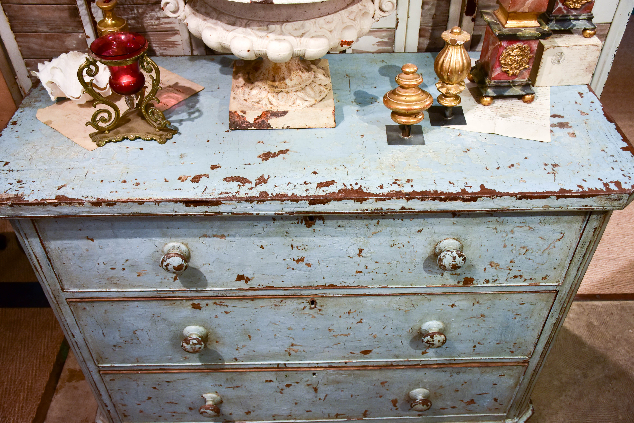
Physically, out of the brass scrolled candlestick at (127, 86) and the red cranberry glass vase, the larger is the brass scrolled candlestick.
The cream stone block appears at a camera distance of 1.3 meters.
